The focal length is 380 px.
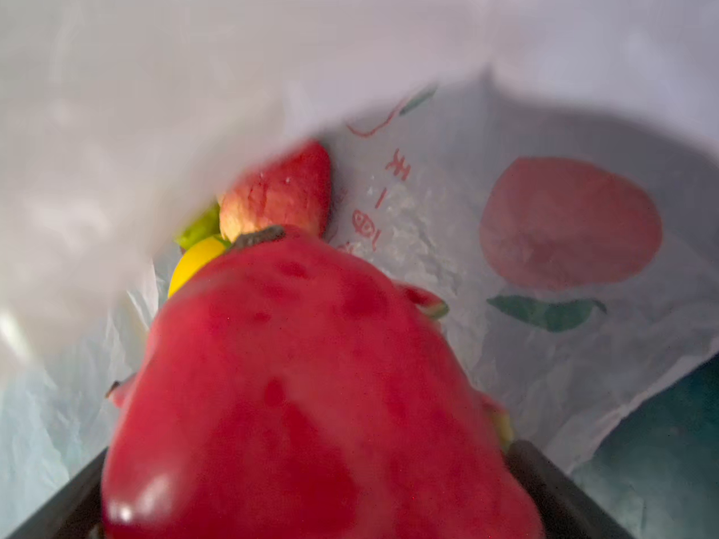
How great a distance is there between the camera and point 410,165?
0.19 m

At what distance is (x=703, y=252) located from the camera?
0.441 feet

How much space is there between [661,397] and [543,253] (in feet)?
0.18

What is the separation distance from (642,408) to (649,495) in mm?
27

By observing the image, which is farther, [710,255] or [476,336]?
[476,336]

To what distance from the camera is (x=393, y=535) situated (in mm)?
70

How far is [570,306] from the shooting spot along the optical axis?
15.6 cm

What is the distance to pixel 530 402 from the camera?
16.5cm

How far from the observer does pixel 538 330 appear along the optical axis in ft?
0.53

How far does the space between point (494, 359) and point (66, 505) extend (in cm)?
15.2

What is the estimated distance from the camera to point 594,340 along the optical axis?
15.2 centimetres

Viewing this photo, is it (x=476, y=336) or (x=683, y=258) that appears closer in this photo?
(x=683, y=258)

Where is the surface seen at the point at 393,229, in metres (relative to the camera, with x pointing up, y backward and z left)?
(0.020, -0.198, -0.016)

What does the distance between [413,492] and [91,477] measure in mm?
61

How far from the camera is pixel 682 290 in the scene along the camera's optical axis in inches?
5.41

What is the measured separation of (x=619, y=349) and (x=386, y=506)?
115 mm

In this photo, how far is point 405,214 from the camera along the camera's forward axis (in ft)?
0.64

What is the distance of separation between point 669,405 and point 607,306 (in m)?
0.03

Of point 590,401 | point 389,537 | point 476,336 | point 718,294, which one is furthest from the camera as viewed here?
point 476,336

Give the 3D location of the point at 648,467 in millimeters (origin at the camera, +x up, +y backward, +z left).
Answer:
(-61, -144, -94)

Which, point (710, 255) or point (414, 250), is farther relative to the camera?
point (414, 250)

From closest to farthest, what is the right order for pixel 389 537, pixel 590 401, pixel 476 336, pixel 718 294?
pixel 389 537, pixel 718 294, pixel 590 401, pixel 476 336

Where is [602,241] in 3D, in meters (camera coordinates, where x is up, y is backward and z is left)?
(0.010, -0.149, -0.085)
